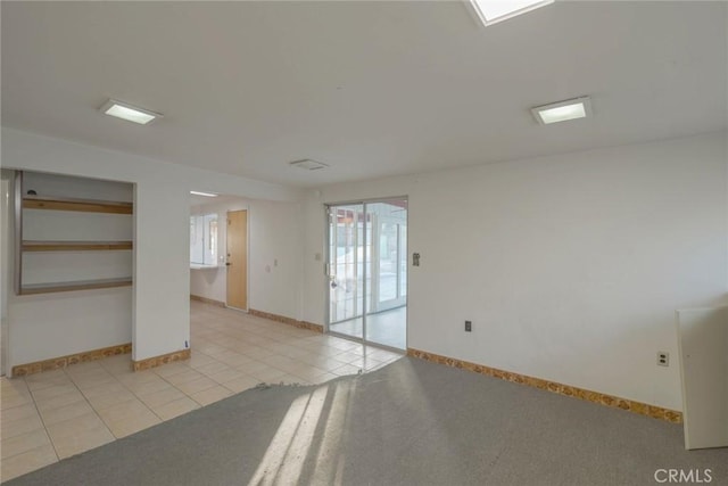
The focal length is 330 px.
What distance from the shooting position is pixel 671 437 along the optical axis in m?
2.52

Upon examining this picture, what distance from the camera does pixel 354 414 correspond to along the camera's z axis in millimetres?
2814

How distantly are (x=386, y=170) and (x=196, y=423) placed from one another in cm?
315

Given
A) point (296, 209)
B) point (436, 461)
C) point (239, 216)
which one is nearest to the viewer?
point (436, 461)

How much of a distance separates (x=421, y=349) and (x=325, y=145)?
2744 millimetres

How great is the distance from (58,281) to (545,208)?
17.7ft

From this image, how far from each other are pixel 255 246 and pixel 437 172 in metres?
3.87

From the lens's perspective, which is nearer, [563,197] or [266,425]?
[266,425]

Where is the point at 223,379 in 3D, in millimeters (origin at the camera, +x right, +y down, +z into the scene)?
(-1464, 1422, 3488)

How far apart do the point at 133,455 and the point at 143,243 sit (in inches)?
85.3

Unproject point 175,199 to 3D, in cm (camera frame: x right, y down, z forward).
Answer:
(-219, -50, 389)

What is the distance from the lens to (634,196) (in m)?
2.92

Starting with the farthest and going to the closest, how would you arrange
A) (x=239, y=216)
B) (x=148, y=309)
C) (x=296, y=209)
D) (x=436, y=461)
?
(x=239, y=216) → (x=296, y=209) → (x=148, y=309) → (x=436, y=461)

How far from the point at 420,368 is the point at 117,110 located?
368 centimetres

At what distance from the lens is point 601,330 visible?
3.06m

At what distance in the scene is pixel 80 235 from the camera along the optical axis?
397 centimetres

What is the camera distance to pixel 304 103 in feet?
7.06

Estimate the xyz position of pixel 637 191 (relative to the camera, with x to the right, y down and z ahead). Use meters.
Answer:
(2.37, -0.44, 2.91)

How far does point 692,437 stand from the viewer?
2.37m

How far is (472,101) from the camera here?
6.96 ft

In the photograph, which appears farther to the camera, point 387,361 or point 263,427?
point 387,361

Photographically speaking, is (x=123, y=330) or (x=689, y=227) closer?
(x=689, y=227)

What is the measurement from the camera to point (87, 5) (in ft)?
4.25
